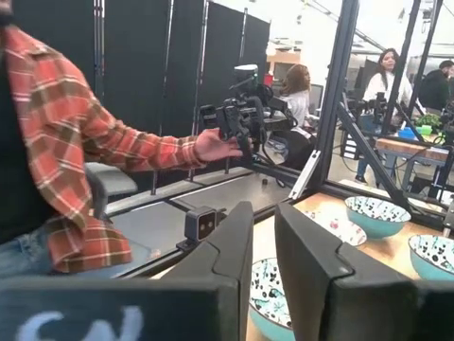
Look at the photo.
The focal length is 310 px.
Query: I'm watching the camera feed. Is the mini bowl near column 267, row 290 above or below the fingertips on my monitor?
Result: Below
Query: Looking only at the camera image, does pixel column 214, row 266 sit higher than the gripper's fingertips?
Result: No
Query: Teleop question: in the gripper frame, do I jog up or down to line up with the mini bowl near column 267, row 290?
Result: Down
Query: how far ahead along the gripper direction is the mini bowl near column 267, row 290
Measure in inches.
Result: 8.3 in
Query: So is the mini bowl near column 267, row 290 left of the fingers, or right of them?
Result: Right
